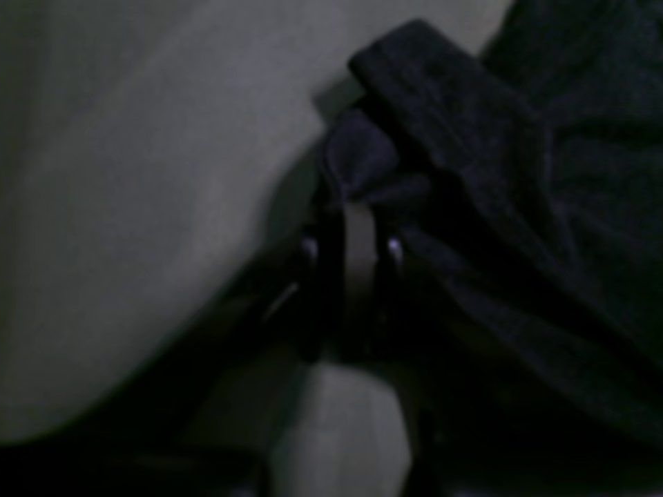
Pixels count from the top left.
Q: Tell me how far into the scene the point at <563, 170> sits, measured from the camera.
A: about 15.5 centimeters
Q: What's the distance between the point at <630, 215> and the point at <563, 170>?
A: about 3.4 centimeters
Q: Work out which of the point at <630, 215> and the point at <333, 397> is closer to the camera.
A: the point at <333, 397>
